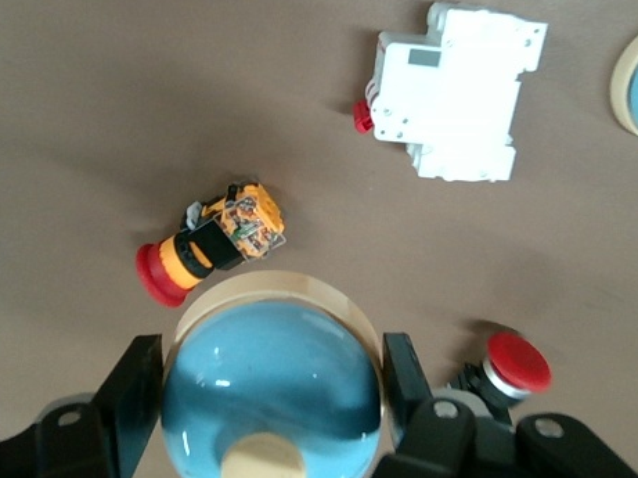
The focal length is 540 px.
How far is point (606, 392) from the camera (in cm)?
33.9
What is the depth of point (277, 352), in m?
0.133
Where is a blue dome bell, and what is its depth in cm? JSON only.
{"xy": [270, 388], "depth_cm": 12.9}
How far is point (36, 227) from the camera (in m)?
0.307
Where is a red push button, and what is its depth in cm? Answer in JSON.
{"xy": [507, 363], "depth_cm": 29.6}
